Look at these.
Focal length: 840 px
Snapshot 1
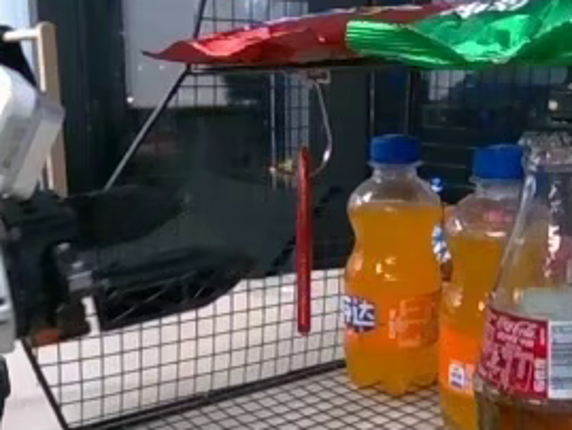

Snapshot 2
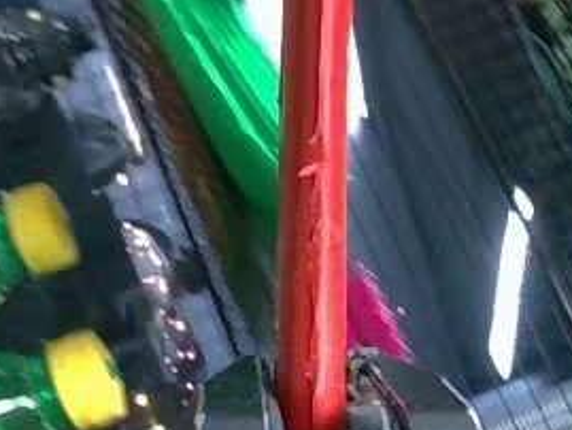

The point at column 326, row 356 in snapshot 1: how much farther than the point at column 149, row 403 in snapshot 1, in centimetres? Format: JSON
{"answer_cm": 8.0}
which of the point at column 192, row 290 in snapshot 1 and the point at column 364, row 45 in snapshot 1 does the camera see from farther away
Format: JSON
{"answer": "point at column 192, row 290 in snapshot 1"}
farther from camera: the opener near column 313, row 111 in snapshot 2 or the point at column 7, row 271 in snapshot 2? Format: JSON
{"answer": "point at column 7, row 271 in snapshot 2"}
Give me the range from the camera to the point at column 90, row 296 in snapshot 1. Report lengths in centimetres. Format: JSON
{"answer_cm": 34.4}
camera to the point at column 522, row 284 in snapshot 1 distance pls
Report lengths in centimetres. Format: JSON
{"answer_cm": 34.4}
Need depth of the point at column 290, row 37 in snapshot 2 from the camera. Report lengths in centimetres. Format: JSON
{"answer_cm": 9.0}
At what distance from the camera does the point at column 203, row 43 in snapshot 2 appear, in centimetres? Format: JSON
{"answer_cm": 15.9}
